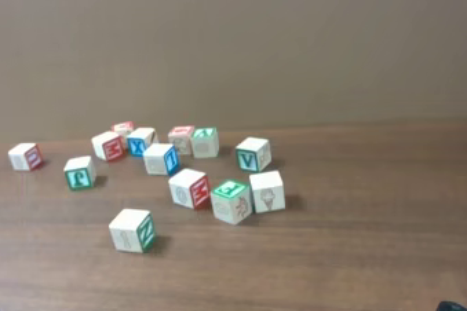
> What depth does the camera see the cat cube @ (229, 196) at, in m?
0.432 meters
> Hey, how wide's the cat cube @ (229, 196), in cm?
3.8 centimeters
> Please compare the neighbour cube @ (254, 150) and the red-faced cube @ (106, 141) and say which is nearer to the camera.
the neighbour cube
